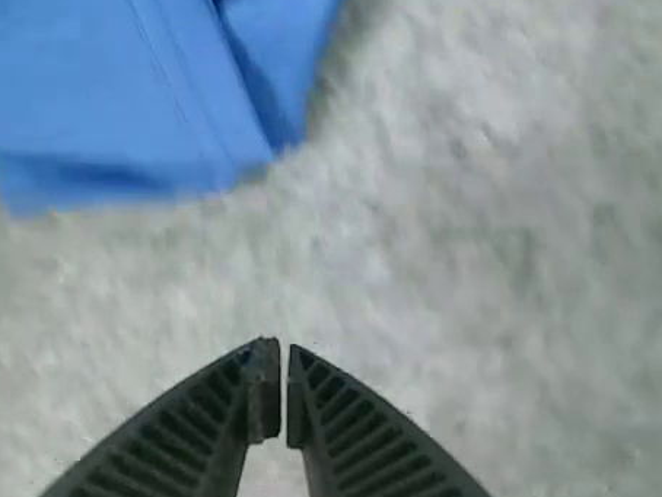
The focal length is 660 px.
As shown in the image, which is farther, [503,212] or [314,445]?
[503,212]

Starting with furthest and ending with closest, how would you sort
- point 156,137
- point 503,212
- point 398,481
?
point 503,212 → point 156,137 → point 398,481

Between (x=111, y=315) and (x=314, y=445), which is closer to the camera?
(x=314, y=445)

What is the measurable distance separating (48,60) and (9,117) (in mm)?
20

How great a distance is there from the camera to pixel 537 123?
21.6 cm

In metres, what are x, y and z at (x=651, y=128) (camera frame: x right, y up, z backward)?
(0.107, 0.040, -0.221)

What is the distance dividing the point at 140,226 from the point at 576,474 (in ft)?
0.570

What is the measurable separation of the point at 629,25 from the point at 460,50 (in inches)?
2.24

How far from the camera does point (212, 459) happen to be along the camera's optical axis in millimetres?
97

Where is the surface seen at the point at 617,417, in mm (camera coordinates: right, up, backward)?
(101, -60, -234)

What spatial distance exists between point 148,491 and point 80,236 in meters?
0.133

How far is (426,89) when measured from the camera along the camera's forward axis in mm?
210

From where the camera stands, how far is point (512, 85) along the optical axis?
21.4cm

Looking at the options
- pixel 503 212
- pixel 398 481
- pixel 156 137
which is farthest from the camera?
pixel 503 212

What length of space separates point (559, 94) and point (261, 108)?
97 mm

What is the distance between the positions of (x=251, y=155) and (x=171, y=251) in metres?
0.041

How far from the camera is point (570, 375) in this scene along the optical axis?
0.229 m

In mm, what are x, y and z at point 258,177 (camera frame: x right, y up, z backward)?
(-23, 23, -208)

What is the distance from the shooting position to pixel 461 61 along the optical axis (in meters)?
0.211

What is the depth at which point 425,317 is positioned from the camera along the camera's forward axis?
0.221m

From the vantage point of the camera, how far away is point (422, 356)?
223 millimetres

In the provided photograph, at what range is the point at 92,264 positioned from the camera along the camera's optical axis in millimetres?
206
